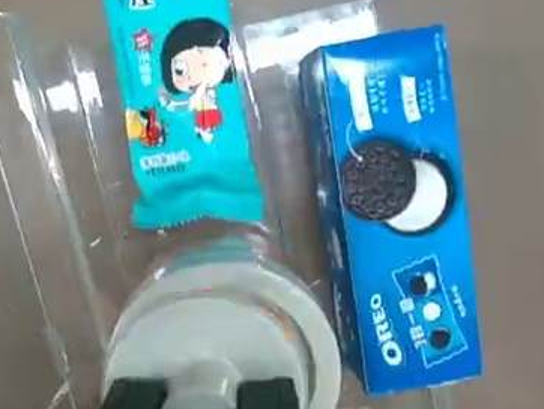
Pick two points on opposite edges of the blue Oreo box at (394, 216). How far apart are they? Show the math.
True size ~ 17.3 cm
Opposite edges: (370, 38), (417, 387)
Size in pixels = sqrt((417 - 370)**2 + (387 - 38)**2) = 352 px
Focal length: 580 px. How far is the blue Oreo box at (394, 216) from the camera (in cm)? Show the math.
Distance from the camera = focal length * true size / size in pixels = 580 * 17.3 / 352 = 28.5 cm
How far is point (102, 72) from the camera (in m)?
0.343
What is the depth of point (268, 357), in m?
0.152
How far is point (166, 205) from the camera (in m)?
0.242
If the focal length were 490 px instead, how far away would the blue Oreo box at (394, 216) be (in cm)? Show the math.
Distance from the camera = focal length * true size / size in pixels = 490 * 17.3 / 352 = 24.1 cm
